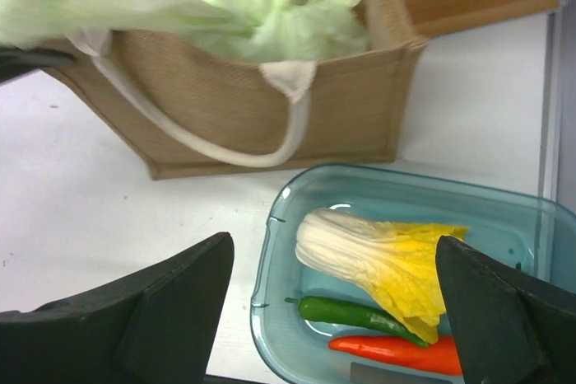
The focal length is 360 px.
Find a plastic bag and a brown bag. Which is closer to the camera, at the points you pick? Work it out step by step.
Plastic bag: pixel (26, 18), depth ≈ 24.8 cm
Brown bag: pixel (233, 109), depth ≈ 32.8 cm
Compare the depths: 24.8 < 32.8
Closer to the camera: plastic bag
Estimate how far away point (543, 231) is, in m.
0.438
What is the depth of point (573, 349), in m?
0.063
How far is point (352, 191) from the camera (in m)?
0.464
